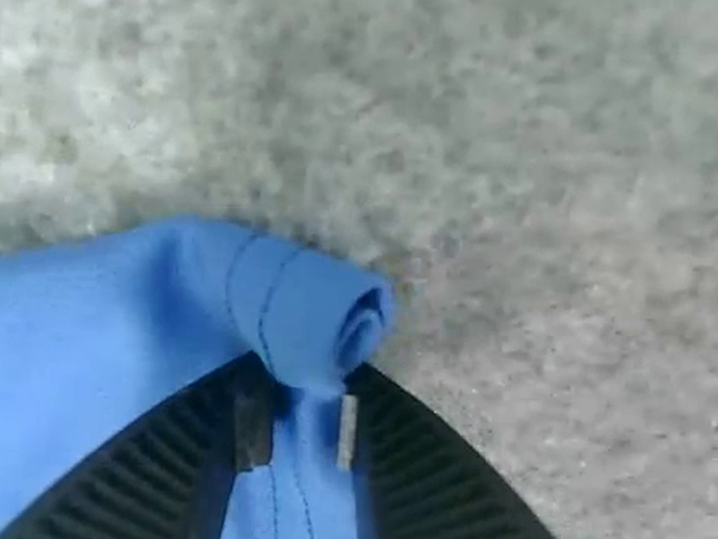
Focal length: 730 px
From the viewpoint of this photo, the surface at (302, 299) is 4 inches away.
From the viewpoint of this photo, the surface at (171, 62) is 4 inches away.
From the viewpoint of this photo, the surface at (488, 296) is 5 inches away.
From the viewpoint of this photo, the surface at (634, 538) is 6 inches away.
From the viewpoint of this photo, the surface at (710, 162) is 4 inches away.
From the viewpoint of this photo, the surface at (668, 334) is 5 inches away.
